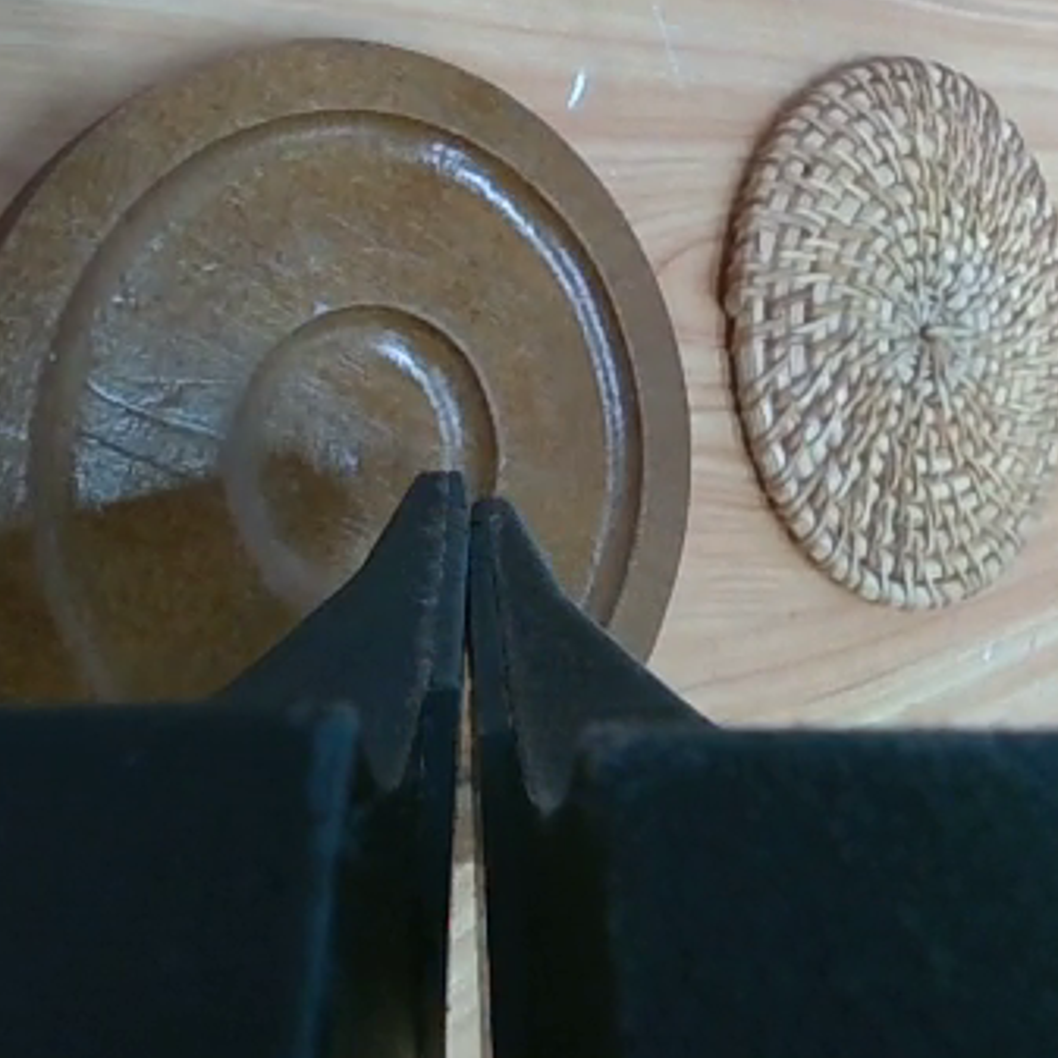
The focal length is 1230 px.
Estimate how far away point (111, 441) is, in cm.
14.1
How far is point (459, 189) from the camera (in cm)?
16.9
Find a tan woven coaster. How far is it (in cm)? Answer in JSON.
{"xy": [896, 280], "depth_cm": 23.1}
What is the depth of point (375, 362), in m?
0.16
